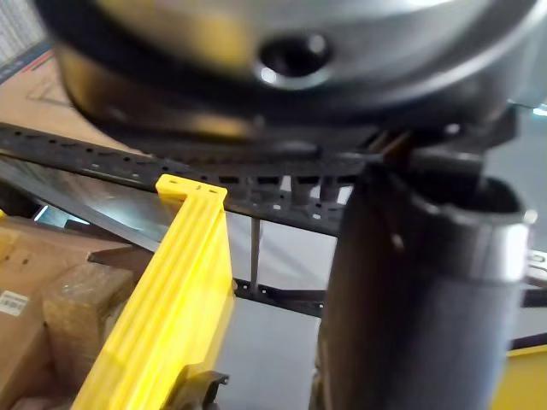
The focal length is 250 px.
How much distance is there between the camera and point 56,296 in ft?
1.12

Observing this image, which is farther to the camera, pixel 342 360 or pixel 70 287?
pixel 70 287

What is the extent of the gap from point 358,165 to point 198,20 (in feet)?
0.14

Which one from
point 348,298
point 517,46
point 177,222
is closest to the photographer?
point 517,46

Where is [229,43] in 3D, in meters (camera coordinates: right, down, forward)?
(-0.009, -0.028, 0.041)

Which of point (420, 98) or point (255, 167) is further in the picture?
point (255, 167)

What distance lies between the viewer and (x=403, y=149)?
0.05 m

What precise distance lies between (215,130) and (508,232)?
0.172 ft

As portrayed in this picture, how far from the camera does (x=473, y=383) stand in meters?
0.05

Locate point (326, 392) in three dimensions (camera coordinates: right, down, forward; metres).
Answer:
(0.011, 0.049, 0.073)

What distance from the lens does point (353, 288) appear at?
0.06 m

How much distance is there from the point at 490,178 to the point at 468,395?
1.61 inches

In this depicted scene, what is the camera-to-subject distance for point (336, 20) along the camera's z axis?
0.127 ft

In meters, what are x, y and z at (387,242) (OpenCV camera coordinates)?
(0.020, 0.005, 0.052)

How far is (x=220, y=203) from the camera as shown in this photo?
35.5cm

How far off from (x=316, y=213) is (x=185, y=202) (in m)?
0.18

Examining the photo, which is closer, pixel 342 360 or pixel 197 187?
pixel 342 360

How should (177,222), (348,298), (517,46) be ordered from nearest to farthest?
(517,46) < (348,298) < (177,222)

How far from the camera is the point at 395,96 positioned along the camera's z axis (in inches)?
1.76

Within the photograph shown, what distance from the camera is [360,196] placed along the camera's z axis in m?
0.06

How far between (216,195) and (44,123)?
1.128ft

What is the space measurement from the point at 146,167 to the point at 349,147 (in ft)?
1.26

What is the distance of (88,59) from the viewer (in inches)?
1.67
